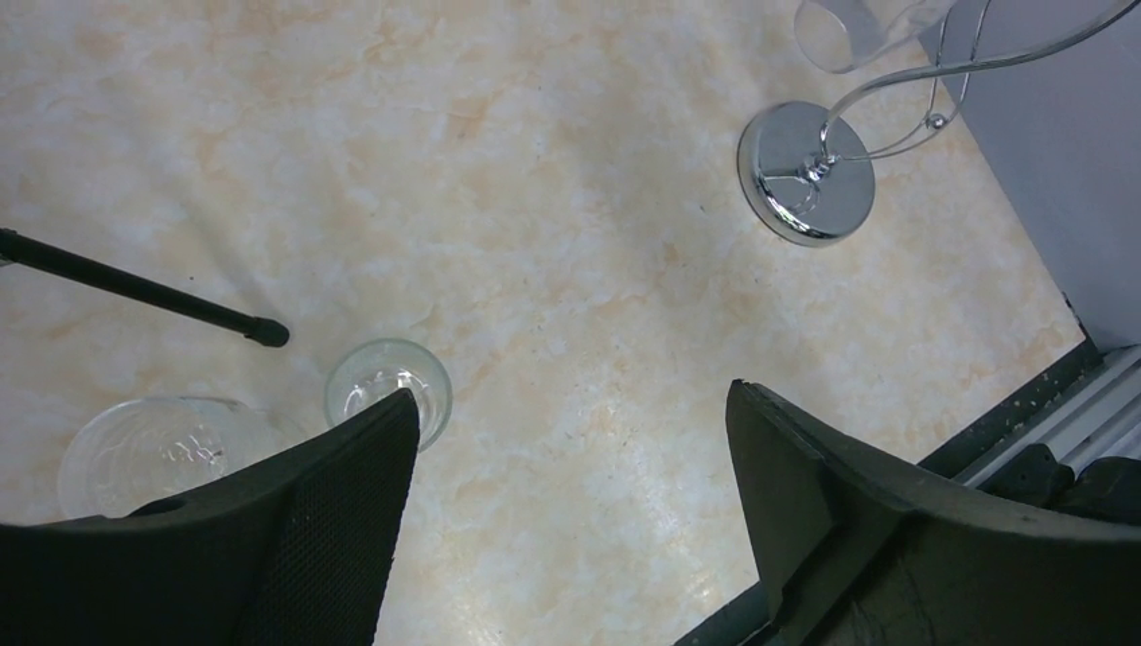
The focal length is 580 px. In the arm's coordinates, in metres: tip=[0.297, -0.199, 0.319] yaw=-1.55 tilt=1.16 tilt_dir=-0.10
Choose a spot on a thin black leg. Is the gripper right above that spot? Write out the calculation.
Thin black leg: pixel (26, 252)
Spot straight below the gripper: (468, 457)
Gap right in the picture ≈ -0.219 m
Gap up in the picture ≈ 0.080 m
Picture right, in the arm's axes = (cos(yaw), sin(yaw)) = (cos(-1.55), sin(-1.55)) = (0.021, -1.000)
Picture up, in the arm's axes = (-sin(yaw), cos(yaw)) = (1.000, 0.021)
Move = gap right * picture right + gap up * picture up = -0.219 * (0.021, -1.000) + 0.080 * (1.000, 0.021) = (0.075, 0.221) m
New position = tip + move = (0.297, -0.199) + (0.075, 0.221) = (0.372, 0.022) m
Length of the move = sqrt(0.075^2 + 0.221^2) = 0.233 m
Lined up (within 0.02 m)? 0.233 >= 0.02, so no
